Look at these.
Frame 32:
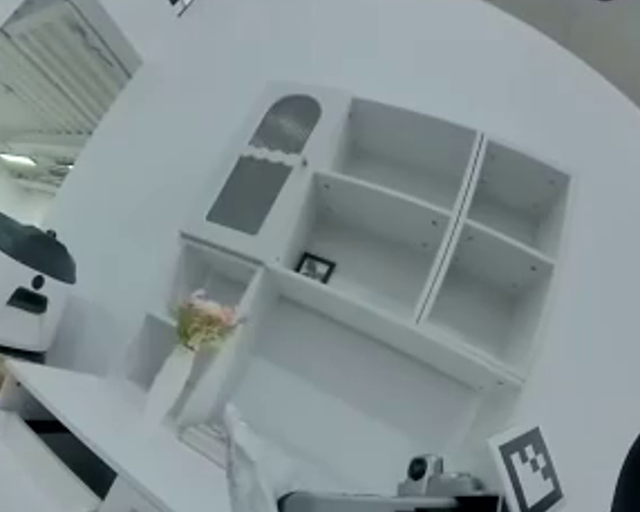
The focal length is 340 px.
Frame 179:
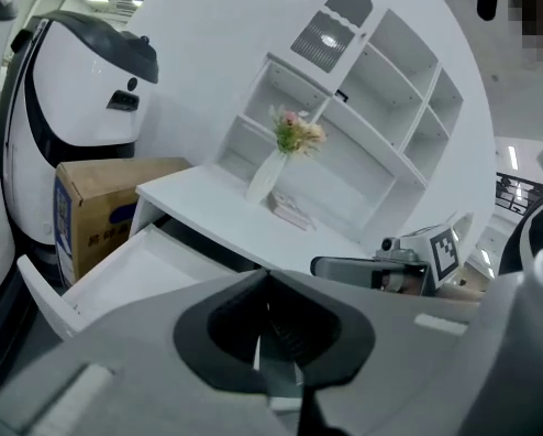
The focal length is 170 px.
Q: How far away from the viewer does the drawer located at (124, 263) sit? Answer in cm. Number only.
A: 31.2
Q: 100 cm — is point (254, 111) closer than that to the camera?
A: yes
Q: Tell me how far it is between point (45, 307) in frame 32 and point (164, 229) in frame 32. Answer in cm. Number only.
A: 60.2
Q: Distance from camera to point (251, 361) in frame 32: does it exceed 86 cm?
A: yes
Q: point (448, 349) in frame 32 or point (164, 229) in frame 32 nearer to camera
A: point (448, 349) in frame 32
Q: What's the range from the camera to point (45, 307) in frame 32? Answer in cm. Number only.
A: 93.8
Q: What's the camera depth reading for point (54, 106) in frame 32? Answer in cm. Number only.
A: 307.0
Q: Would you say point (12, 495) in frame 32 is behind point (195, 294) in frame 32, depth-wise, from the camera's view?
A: no
